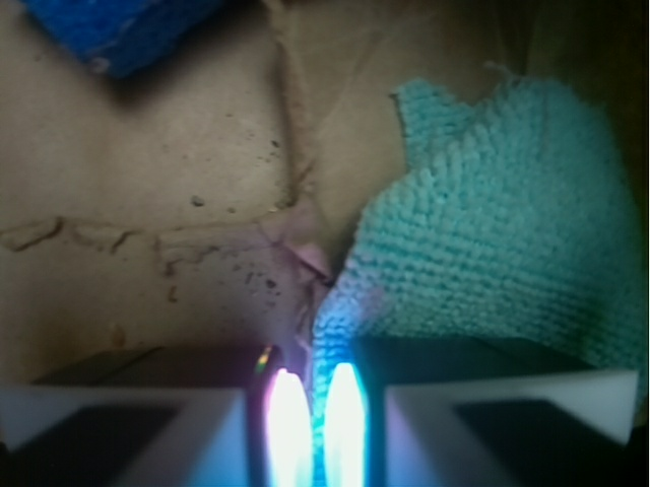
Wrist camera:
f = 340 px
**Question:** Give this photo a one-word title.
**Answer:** Cloth

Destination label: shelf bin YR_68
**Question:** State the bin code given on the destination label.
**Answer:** YR_68

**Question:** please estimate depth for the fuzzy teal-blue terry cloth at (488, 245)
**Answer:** about 6.1 centimeters

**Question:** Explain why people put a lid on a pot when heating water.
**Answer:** A lid traps heat and steam, so the water boils faster and uses less energy.

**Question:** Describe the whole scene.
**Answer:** A textured teal cloth lies on a worn, creased brown surface scattered with small dark specks. Part of a bright blue object shows at the top left. Two dark and grey gripper jaws reach in along the bottom edge, with glowing light between them.

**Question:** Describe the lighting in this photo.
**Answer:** The scene is dim overall, with bright pink and cyan-white glare near the bottom centre.

